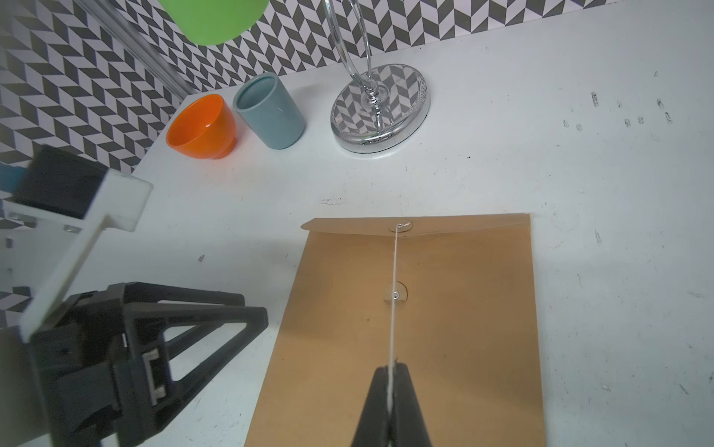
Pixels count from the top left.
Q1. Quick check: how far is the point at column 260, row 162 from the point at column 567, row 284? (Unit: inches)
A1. about 16.4 inches

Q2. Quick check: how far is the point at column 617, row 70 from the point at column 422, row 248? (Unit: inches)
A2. about 11.7 inches

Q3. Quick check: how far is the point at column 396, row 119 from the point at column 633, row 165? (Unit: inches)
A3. about 9.5 inches

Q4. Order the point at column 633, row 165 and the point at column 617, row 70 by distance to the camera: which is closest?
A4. the point at column 633, row 165

